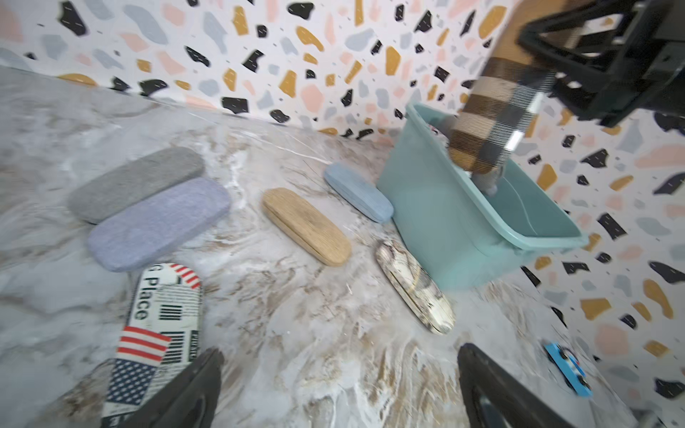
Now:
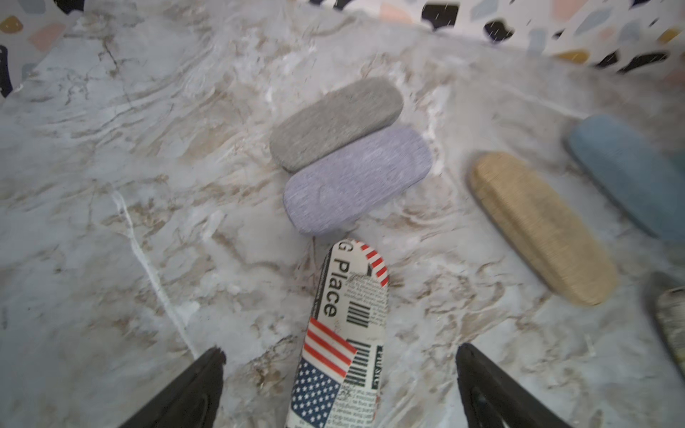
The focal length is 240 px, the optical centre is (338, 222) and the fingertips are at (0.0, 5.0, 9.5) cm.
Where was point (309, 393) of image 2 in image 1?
[124, 381]
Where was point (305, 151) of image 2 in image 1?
[109, 205]
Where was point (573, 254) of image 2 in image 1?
[323, 237]
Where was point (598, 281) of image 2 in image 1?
[339, 248]
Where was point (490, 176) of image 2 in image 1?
[272, 202]
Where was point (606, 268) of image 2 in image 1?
[343, 240]
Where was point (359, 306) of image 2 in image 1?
[171, 306]
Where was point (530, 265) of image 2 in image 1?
[308, 251]
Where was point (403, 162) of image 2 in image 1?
[205, 202]
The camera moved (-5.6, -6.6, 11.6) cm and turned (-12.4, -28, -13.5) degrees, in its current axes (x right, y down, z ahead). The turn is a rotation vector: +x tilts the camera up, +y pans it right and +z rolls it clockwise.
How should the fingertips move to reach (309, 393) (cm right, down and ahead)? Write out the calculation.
Match in image 1: (124, 381)
Lens distortion: small
With the camera's turn undone = (124, 381) rotated by (12.4, 28, 13.5) degrees = (272, 262)
Disparity in y = 262 - 393 = -131 px
Pixels from centre = 262 - 222 = 40 px
Depth = (focal length * move down - pixels from centre * move ahead) / disparity = (240 * (-6.6) - 40 * 11.6) / (-131) = (-1584 - 464) / (-131) = -2048 / (-131) = 15.6 cm
Right of the camera: about -1.9 cm
Down from the camera: about 10.4 cm
From the fingertips = (right, down, depth) - fingertips = (-1.9, 10.4, 15.6) - (0.0, 5.0, 9.5) = (-1.9, 5.4, 6.1) cm
If I closed now, would that point be between the fingertips? no
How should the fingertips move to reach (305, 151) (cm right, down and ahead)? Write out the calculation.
Match in image 1: (109, 205)
Lens distortion: small
With the camera's turn undone = (109, 205) rotated by (12.4, 28, 13.5) degrees = (277, 131)
Disparity in x = 277 - 305 = -28 px
Pixels from centre = 277 - 338 = -61 px
Depth = (focal length * move right - pixels from centre * move ahead) / disparity = (240 * (-5.6) - (-61) * 11.6) / (-28) = (-1344 - (-707.6)) / (-28) = -636.4 / (-28) = 22.7 cm
Right of the camera: about -3.1 cm
Down from the camera: about -6.3 cm
From the fingertips = (right, down, depth) - fingertips = (-3.1, -6.3, 22.7) - (0.0, 5.0, 9.5) = (-3.1, -11.3, 13.2) cm
If I closed now, would that point be between the fingertips? no
